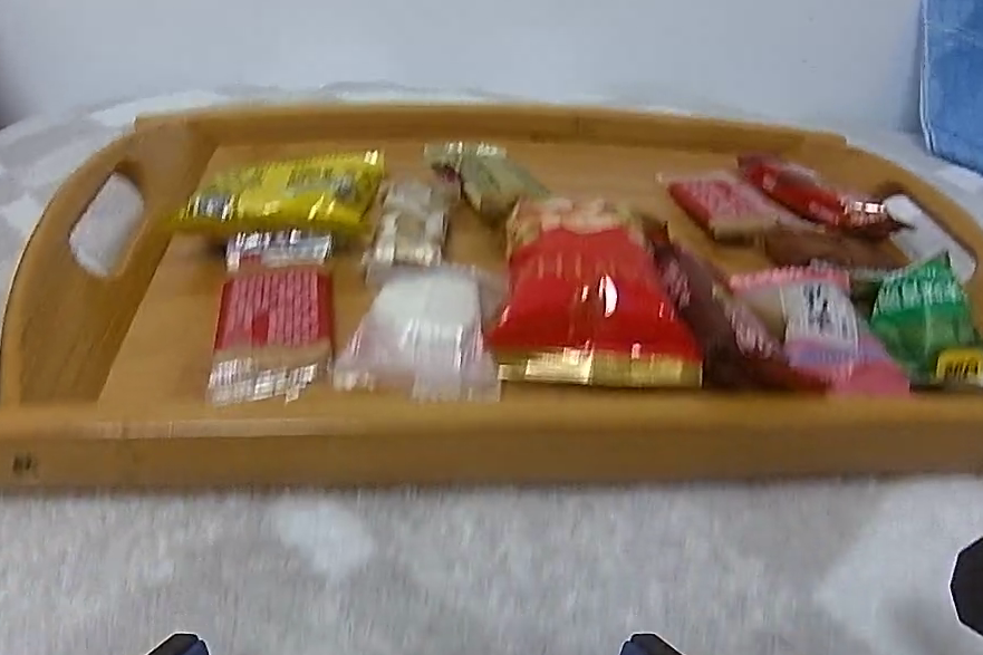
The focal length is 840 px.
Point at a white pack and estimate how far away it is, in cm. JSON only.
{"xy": [425, 328], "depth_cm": 23.6}
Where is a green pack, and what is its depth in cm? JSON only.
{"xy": [925, 312], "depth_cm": 23.8}
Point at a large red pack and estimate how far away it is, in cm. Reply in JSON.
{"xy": [586, 301], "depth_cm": 22.8}
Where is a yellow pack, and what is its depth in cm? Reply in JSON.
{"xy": [290, 189], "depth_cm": 30.9}
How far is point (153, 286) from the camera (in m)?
0.289
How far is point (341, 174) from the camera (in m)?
0.328
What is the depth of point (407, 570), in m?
0.203
